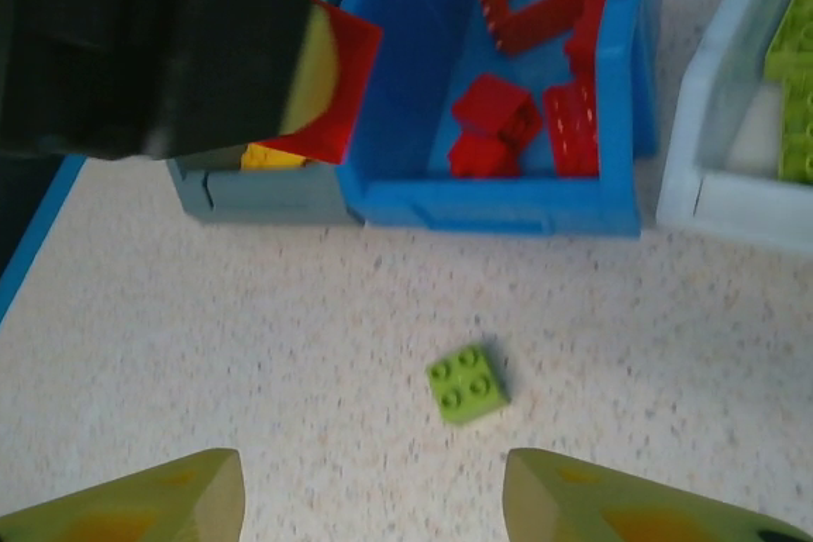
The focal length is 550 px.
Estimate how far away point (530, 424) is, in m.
0.272
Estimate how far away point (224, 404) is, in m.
0.380
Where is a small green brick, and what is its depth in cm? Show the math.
Position in the image: (467, 389)
Opposite edges: (451, 355), (479, 417)
Span in pixels = sqrt((479 - 451)^2 + (417 - 355)^2) = 68 px
True span: about 3.4 cm
Distance from the camera = focal length * true span / span in pixels = 550 * 3.4 / 68 = 27.5 cm
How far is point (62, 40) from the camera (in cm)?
9.8
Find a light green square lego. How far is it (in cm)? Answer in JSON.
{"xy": [789, 58], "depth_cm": 25.3}
